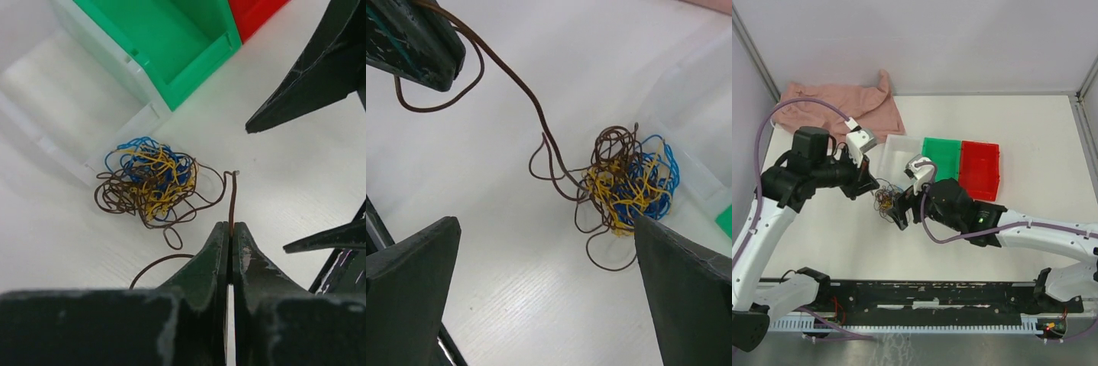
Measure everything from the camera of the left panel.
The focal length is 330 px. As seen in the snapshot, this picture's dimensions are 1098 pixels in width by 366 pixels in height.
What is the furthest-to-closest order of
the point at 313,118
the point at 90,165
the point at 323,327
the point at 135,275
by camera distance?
1. the point at 313,118
2. the point at 135,275
3. the point at 90,165
4. the point at 323,327

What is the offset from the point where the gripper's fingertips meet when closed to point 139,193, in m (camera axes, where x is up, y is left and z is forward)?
(0.008, 0.066, 0.210)

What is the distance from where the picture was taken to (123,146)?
0.36m

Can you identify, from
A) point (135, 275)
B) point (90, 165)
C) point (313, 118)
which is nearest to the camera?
point (90, 165)

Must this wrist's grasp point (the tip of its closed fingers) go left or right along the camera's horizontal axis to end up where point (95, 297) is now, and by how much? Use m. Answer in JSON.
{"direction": "left", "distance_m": 0.031}

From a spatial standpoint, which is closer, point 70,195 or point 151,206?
point 151,206

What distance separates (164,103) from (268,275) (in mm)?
311

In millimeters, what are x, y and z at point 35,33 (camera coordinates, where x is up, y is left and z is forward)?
(166, 160, 393)

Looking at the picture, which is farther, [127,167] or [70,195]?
[70,195]

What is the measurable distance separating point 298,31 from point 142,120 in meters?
0.25

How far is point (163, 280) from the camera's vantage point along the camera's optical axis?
1.269 ft

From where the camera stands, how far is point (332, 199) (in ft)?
1.33

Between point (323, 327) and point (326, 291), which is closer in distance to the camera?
point (323, 327)

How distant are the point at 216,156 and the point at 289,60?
0.17 meters

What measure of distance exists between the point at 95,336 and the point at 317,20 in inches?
19.94

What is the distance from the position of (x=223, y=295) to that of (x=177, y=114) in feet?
1.17

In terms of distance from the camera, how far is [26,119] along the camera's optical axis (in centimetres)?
32.5

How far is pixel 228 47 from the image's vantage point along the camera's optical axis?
385mm

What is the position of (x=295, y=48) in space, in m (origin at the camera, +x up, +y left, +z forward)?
(0.182, -0.152, 0.426)

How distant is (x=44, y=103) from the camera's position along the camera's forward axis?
1.323 ft

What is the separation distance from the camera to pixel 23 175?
39.5 cm

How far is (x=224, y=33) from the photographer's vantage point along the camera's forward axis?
1.232 feet

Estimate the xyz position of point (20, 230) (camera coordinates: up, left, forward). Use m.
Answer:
(-0.052, 0.174, 0.388)

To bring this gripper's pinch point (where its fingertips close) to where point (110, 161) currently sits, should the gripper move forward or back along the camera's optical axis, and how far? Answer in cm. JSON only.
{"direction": "forward", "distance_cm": 22.1}

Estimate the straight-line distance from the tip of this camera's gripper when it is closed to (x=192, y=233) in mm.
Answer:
250

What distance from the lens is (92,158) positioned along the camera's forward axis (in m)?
0.36

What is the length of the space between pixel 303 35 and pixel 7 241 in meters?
0.44
